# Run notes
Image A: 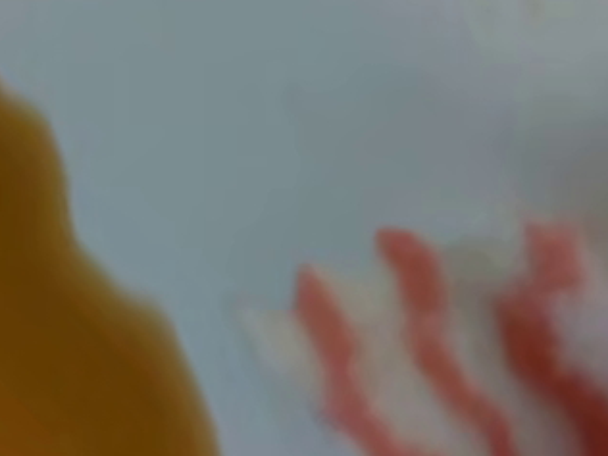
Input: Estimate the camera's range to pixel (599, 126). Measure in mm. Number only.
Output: 144
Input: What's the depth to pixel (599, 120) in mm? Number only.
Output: 144
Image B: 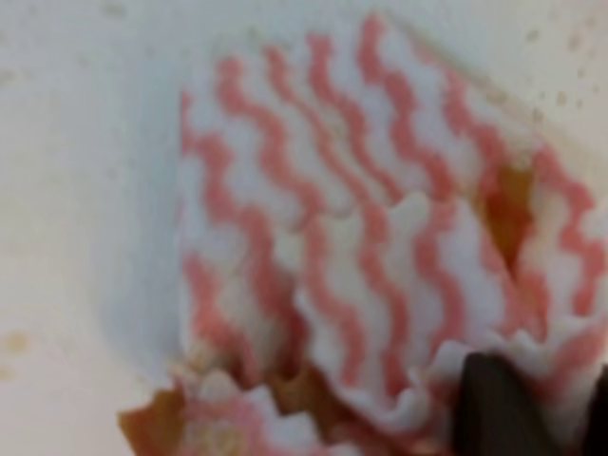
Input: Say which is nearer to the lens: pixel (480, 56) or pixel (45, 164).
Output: pixel (45, 164)
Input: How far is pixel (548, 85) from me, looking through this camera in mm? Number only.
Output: 169
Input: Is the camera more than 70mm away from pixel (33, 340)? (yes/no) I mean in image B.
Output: Yes
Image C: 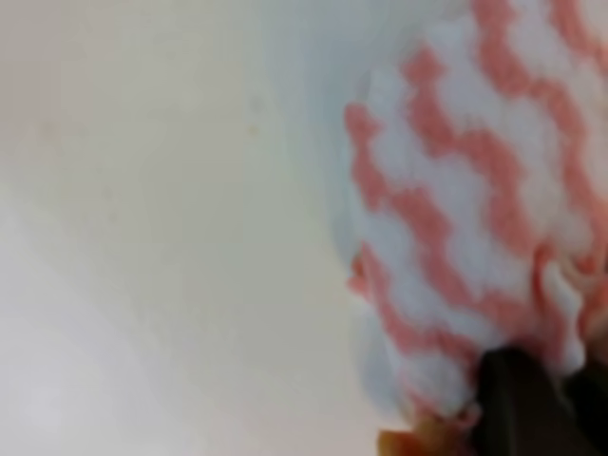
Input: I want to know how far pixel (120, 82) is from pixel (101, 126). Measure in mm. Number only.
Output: 11
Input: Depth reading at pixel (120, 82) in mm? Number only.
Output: 129
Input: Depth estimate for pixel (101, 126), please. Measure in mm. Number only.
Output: 133
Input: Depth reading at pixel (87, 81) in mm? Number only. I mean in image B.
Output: 145
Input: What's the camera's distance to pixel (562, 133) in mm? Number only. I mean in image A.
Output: 144
